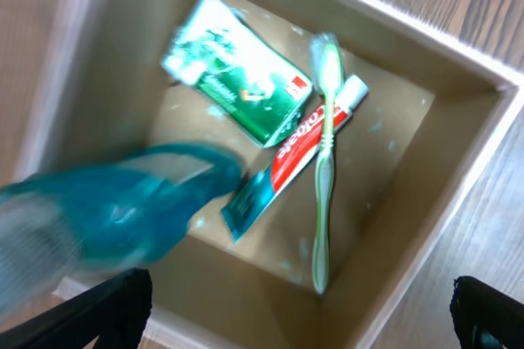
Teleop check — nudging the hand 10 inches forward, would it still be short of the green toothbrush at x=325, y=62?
No.
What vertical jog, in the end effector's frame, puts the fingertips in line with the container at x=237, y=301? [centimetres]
9.2 centimetres down.
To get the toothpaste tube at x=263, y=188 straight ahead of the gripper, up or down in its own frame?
Down.
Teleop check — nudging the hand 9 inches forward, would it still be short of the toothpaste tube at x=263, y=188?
No.
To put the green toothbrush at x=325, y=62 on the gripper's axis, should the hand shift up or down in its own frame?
Up.
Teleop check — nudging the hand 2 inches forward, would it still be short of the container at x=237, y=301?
Yes.
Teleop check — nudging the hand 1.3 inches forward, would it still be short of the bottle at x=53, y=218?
No.
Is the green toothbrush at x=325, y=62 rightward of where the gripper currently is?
Yes.
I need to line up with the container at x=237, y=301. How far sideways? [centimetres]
4.0 centimetres to the left.
